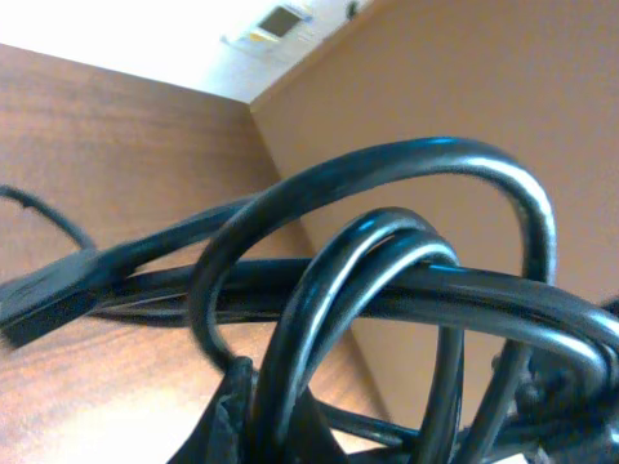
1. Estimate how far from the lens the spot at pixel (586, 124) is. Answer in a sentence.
The camera sees the spot at pixel (586, 124) at a depth of 685 millimetres.
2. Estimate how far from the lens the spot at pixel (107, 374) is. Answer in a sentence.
The camera sees the spot at pixel (107, 374) at a depth of 446 millimetres.
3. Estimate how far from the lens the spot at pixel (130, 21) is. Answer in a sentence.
The camera sees the spot at pixel (130, 21) at a depth of 590 millimetres.
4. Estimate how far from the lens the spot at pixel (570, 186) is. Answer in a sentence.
The camera sees the spot at pixel (570, 186) at a depth of 701 millimetres.
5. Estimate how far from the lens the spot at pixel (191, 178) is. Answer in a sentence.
The camera sees the spot at pixel (191, 178) at a depth of 708 millimetres.
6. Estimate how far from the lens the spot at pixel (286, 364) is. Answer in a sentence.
The camera sees the spot at pixel (286, 364) at a depth of 72 millimetres.
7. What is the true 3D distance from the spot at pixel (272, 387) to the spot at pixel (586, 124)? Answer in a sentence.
The 3D distance between the spot at pixel (272, 387) and the spot at pixel (586, 124) comes to 775 millimetres.
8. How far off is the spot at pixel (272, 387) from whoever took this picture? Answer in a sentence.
In camera coordinates, the spot at pixel (272, 387) has a depth of 71 millimetres.
